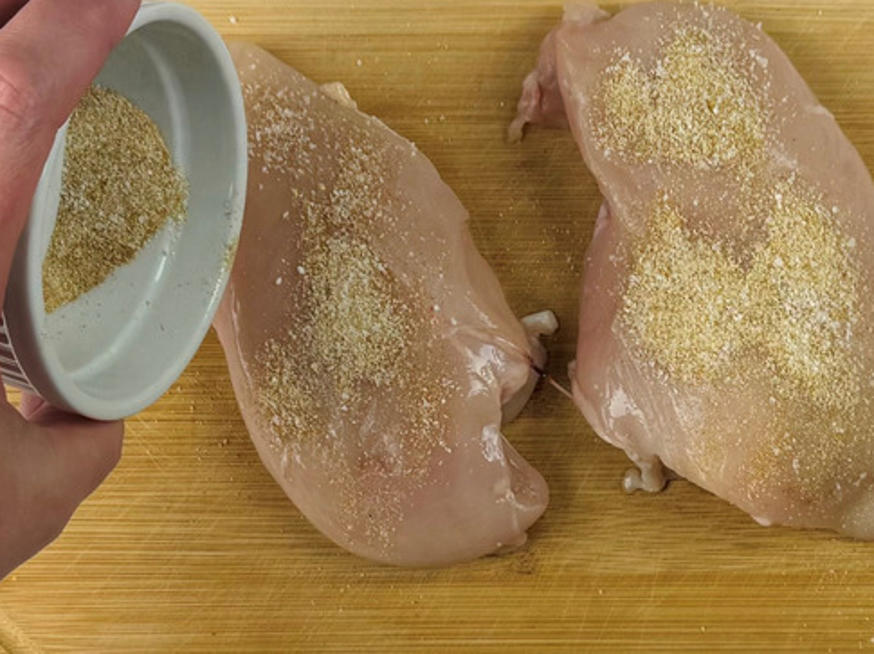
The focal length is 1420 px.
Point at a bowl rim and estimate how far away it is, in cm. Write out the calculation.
Position in the image: (27, 263)
Endpoints: (49, 400), (215, 29)
Span in the image = sqrt((215 - 49)^2 + (400 - 29)^2) = 406 px
Physical span: about 8.6 cm
Distance from the camera = focal length * physical span / span in the image = 1420 * 8.6 / 406 = 30.1 cm
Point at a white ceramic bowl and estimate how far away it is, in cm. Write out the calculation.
Position in the image: (172, 269)
Endpoints: (81, 413), (211, 27)
Span in the image = sqrt((211 - 81)^2 + (413 - 27)^2) = 407 px
Physical span: about 10.2 cm
Distance from the camera = focal length * physical span / span in the image = 1420 * 10.2 / 407 = 35.6 cm
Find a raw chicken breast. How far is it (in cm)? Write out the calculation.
Position in the image: (741, 278)
Endpoints: (597, 8), (864, 537)
Span in the image = sqrt((864 - 597)^2 + (537 - 8)^2) = 593 px
Physical span: about 16.7 cm
Distance from the camera = focal length * physical span / span in the image = 1420 * 16.7 / 593 = 40.0 cm
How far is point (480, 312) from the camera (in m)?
0.401
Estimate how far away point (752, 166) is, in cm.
39.7
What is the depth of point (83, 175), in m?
0.343
